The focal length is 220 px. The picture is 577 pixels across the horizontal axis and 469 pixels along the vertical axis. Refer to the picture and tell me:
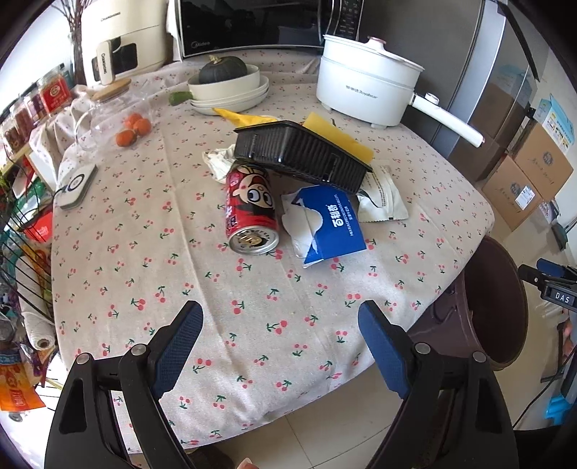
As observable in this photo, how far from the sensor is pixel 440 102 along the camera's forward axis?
398 mm

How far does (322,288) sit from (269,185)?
0.117 metres

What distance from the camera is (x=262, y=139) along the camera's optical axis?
0.173 meters

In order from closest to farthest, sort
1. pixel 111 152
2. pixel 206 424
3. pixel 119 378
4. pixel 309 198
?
pixel 119 378 < pixel 206 424 < pixel 309 198 < pixel 111 152

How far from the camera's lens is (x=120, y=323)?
0.169 meters

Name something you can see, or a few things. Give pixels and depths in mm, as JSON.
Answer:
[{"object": "white wrapper", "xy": [382, 196], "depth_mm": 235}, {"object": "squash", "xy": [223, 70], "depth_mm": 315}, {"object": "cherry-print tablecloth", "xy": [151, 274], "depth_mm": 202}, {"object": "black plastic tray", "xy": [299, 153], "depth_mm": 155}, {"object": "white electric pot", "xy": [364, 86], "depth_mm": 325}, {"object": "yellow sponge", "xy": [337, 137], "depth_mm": 219}]

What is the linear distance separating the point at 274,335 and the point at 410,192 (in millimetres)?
275

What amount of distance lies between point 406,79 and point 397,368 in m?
0.484

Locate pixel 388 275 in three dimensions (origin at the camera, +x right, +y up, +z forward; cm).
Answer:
(10.9, -3.3, 20.6)

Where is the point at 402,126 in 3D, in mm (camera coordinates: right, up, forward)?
(302, 295, 440)

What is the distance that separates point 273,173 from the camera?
288 mm

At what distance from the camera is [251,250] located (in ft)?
0.722

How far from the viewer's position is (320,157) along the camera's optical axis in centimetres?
16.5

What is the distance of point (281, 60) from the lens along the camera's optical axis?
0.431 metres

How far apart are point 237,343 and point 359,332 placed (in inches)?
4.34

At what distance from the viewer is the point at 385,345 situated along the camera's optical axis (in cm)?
7.6

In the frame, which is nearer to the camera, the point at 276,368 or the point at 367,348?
the point at 276,368

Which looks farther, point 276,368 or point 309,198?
point 309,198
